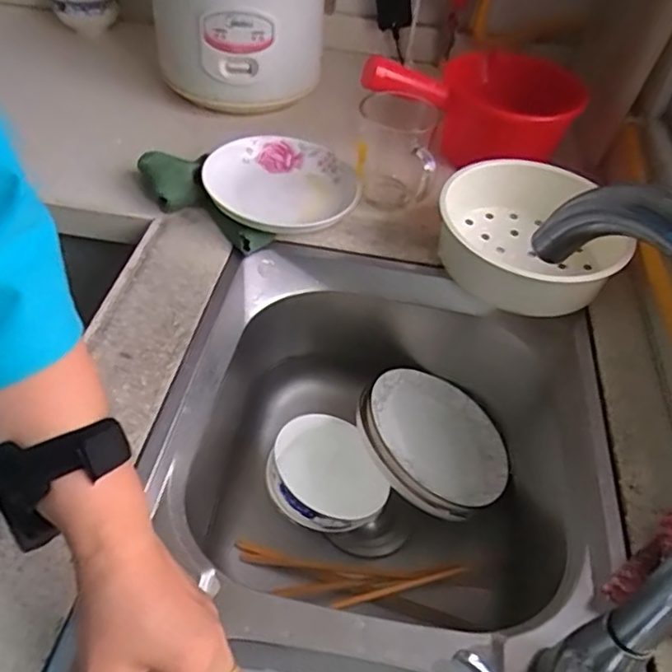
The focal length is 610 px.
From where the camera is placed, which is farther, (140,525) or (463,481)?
(463,481)

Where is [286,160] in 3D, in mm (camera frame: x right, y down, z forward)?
(-61, -214, 741)

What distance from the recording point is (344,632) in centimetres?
42.2

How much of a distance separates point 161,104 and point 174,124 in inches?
1.49

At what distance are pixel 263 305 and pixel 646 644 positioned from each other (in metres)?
0.443

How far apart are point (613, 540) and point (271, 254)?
42.0 centimetres

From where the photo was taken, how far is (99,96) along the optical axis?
104.3 centimetres

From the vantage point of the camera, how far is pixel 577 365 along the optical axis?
59.0cm

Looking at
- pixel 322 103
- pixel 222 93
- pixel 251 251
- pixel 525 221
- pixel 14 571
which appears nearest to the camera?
pixel 14 571

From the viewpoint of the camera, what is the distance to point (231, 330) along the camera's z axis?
1.951 ft

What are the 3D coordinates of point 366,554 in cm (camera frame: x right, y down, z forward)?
(3.2, 22.4, 62.3)

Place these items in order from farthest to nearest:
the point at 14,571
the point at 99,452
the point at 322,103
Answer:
the point at 322,103 > the point at 14,571 > the point at 99,452

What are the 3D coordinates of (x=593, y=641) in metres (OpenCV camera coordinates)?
(0.143, 0.170, 0.338)

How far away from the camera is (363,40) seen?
0.960m

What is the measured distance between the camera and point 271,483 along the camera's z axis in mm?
602

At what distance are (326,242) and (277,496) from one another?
0.900 feet

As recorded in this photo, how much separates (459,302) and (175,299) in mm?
292

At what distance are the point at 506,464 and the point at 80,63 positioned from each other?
93.1 centimetres

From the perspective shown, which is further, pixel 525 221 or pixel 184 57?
pixel 184 57

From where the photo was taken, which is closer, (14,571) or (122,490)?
(122,490)

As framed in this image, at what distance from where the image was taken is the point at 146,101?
1029 millimetres

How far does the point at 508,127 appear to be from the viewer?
70.0 centimetres

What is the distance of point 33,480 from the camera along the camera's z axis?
1.072 feet
